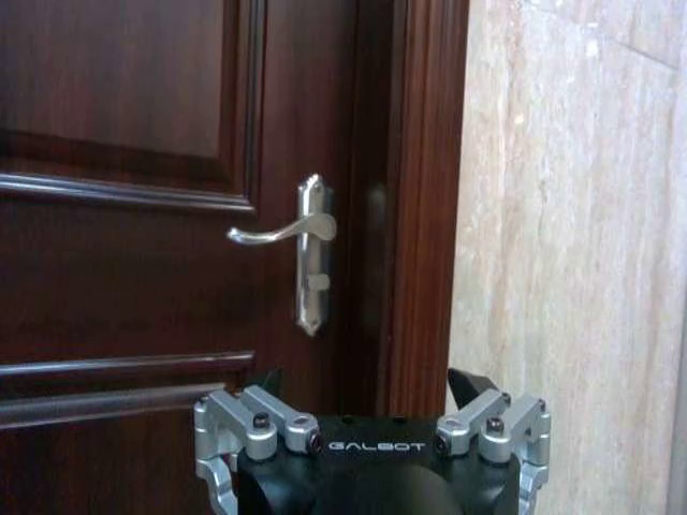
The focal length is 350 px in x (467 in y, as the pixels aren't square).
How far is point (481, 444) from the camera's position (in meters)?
0.122

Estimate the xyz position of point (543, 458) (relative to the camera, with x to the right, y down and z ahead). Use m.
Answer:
(0.082, 0.063, 0.146)

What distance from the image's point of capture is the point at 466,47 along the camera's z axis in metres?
0.348

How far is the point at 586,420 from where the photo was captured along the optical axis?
1.556 feet

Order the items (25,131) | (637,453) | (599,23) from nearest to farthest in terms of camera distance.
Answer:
(25,131)
(599,23)
(637,453)

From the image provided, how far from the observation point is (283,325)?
1.364 feet

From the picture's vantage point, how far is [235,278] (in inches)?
15.56

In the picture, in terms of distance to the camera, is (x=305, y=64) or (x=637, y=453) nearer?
(x=305, y=64)

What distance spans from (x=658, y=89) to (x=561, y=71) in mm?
189

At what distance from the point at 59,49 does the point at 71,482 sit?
0.323 m

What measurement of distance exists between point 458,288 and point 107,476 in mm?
408

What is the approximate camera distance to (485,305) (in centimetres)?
40.1

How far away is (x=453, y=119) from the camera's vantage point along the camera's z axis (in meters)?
0.349

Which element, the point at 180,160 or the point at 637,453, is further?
the point at 637,453

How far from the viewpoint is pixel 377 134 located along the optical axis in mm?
380

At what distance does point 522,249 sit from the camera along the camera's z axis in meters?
0.416

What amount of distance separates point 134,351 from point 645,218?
0.676 metres

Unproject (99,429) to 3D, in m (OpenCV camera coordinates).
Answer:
(-0.263, 0.133, 0.359)

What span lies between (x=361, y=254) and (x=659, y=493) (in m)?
0.568

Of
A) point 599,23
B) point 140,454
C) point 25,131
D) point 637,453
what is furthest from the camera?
point 637,453

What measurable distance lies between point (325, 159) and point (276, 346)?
0.178m

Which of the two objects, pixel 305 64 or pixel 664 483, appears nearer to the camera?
pixel 305 64

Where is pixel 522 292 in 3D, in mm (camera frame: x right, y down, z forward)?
(208, 29, 420)
